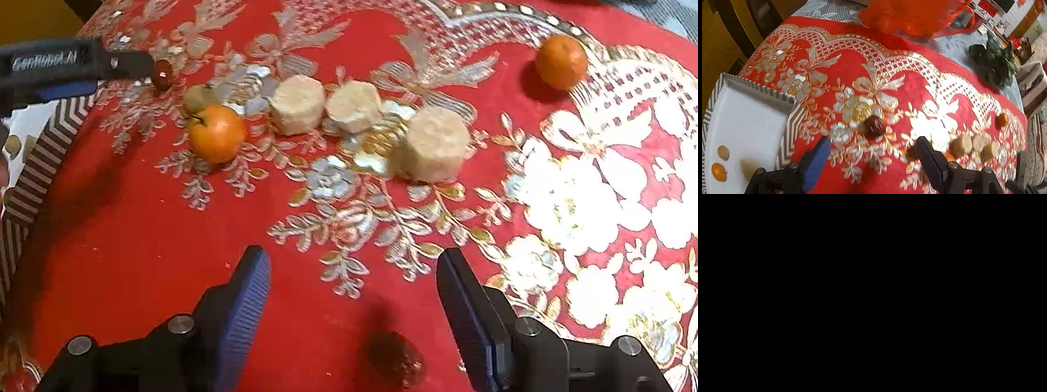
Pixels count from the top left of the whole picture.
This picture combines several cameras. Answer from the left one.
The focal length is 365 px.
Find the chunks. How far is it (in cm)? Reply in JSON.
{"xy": [355, 108], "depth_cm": 19.6}
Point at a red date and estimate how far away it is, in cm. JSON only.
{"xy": [396, 361], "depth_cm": 13.7}
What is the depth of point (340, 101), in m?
0.201
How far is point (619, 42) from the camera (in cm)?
19.4
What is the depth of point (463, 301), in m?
0.090
